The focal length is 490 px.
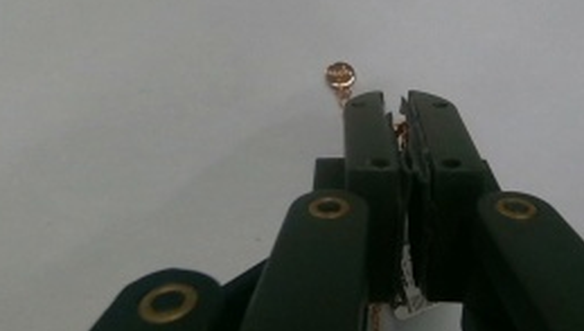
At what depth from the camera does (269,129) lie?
0.117m

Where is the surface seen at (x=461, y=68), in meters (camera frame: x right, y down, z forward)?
(0.044, -0.025, 0.122)

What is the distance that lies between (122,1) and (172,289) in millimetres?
86

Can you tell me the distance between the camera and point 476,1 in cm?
12.7

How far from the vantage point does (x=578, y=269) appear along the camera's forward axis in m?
0.058

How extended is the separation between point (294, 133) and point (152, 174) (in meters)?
0.033

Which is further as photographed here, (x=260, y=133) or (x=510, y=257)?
(x=260, y=133)

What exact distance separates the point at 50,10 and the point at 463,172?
0.104 meters

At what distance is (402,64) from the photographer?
12.2 cm

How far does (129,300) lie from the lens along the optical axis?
0.065m

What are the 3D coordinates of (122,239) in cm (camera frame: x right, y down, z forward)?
(-3.5, 1.6, 11.0)

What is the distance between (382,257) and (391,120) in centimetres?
3.0

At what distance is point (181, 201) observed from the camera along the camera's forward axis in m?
0.112

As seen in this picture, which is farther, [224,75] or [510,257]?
[224,75]

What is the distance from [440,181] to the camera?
80 mm

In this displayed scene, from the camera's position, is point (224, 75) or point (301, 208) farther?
point (224, 75)

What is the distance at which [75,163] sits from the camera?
0.374 ft
